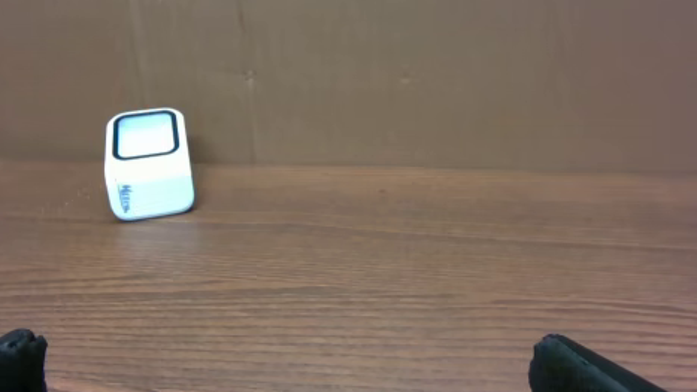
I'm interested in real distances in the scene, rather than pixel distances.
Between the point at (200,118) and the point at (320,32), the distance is 198 millimeters.
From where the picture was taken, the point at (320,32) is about 570 millimeters away.
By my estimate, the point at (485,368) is 339 millimeters from the camera.
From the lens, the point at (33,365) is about 86 millimeters away.
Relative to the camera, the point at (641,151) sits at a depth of 607 millimeters.
